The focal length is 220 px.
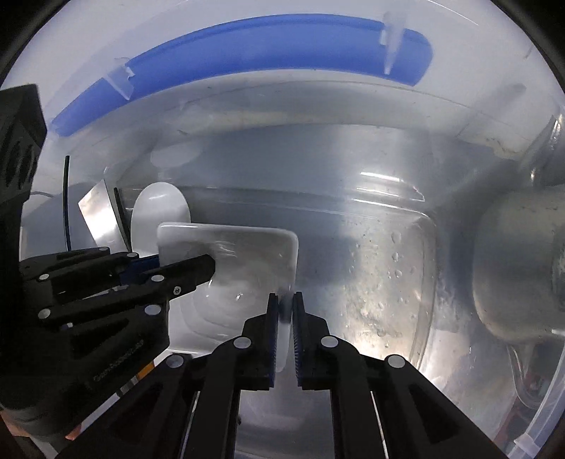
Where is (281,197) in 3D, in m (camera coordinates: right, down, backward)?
(0.000, -0.033, -0.165)

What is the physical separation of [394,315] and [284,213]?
12.1 cm

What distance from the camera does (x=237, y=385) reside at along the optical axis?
0.057 m

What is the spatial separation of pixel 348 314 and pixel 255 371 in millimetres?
113

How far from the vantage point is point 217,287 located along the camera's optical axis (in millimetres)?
140

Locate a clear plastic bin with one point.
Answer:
(416, 254)

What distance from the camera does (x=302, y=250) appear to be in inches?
6.43

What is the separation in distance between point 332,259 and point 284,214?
50mm

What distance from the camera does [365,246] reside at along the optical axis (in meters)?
0.155

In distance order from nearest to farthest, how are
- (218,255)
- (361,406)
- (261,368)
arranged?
(361,406), (261,368), (218,255)

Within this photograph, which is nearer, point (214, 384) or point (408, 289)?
point (214, 384)

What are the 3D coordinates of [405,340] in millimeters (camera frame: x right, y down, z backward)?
(104, 84, -148)

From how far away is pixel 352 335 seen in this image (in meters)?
0.154

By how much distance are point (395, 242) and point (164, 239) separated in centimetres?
16.6

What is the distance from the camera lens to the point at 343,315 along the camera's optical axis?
0.515 feet

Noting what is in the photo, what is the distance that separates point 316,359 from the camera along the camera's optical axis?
0.068 meters

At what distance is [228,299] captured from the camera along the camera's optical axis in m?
0.141

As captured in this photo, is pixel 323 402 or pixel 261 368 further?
pixel 323 402
